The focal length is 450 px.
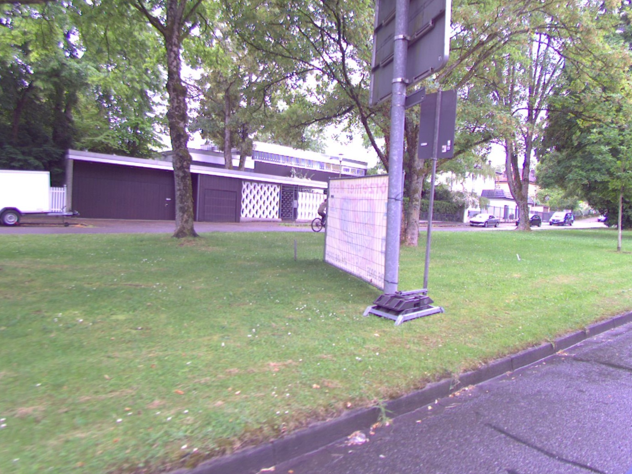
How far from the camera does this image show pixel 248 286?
6933 millimetres

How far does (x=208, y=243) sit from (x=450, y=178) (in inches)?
1975

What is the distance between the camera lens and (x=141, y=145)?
31.7 metres

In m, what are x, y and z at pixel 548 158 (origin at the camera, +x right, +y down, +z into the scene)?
(22.11, -7.19, 42.56)

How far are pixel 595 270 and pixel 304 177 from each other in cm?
3114

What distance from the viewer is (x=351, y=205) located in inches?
327

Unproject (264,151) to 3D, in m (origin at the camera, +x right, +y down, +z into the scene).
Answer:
(-4.46, -7.10, 38.37)

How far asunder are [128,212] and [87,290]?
22093 millimetres

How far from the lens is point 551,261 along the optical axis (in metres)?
12.4

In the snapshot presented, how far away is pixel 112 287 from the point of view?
20.6ft

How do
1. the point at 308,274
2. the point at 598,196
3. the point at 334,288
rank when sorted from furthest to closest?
the point at 598,196
the point at 308,274
the point at 334,288

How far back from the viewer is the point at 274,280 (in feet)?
24.3

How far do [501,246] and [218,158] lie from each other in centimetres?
2467

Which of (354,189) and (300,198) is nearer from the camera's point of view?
(354,189)

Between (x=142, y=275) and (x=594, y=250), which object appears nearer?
(x=142, y=275)

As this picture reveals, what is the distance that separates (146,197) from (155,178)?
1.29 m

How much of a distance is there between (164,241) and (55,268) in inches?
177

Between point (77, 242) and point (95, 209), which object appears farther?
point (95, 209)

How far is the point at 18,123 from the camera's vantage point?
2195 cm

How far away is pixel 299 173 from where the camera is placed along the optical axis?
134 ft

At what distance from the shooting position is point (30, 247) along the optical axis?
9440 millimetres

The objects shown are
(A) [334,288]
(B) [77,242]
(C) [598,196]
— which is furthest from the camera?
(C) [598,196]

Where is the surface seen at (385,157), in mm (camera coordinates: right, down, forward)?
(2189, -2408, 13997)
